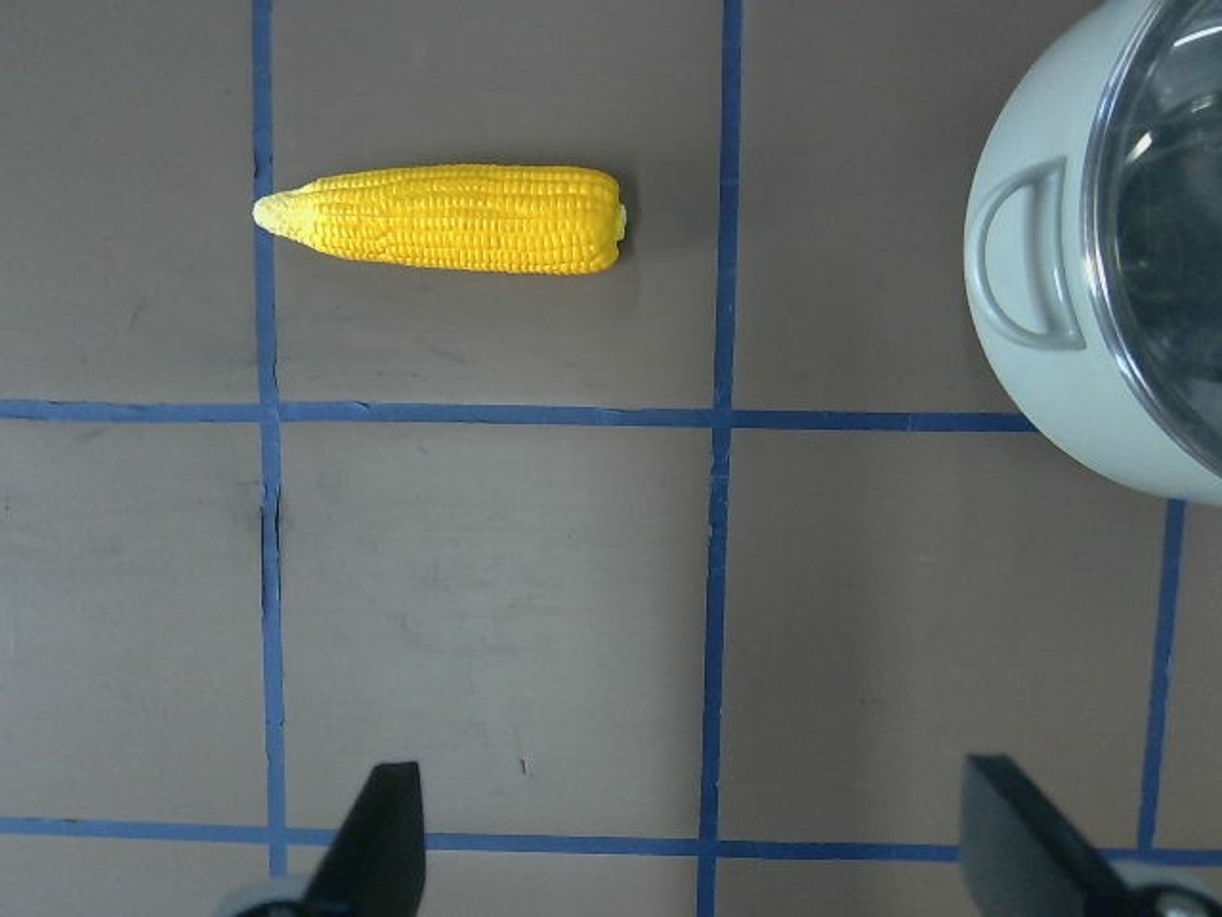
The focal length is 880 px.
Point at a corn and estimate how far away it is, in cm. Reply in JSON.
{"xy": [461, 218], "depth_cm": 41.5}
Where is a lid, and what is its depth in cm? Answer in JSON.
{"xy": [1148, 153], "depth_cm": 40.5}
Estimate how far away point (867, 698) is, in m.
0.48
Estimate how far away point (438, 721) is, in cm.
48.4
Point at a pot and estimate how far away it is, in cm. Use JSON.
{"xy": [1093, 239], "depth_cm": 32.0}
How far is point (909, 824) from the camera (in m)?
0.48
